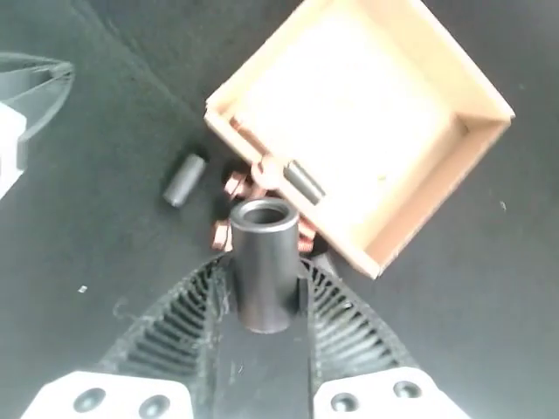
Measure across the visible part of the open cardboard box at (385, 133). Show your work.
Physical span ≈ 16.5 cm
Edge pixels: (278, 28), (448, 194)
Span in pixels = √((448 - 278)² + (194 - 28)²) = 238 px
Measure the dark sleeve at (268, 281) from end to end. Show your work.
Physical span ≈ 4.3 cm
Edge pixels: (260, 198), (274, 332)
Span in pixels = √((274 - 260)² + (332 - 198)²) = 135 px
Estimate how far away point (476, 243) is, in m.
0.323
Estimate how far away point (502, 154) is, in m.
0.324
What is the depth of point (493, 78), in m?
0.320
